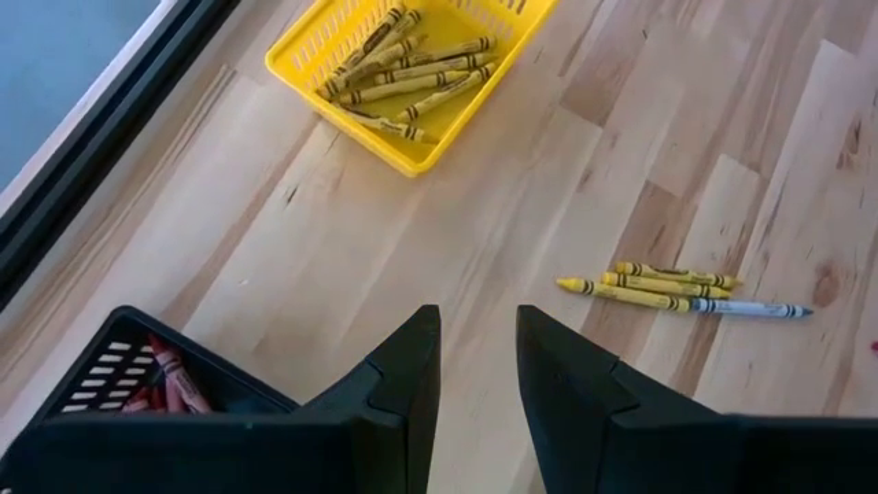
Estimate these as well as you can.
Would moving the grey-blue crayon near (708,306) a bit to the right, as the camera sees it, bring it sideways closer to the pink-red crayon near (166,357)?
no
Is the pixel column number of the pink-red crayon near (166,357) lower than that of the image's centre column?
yes
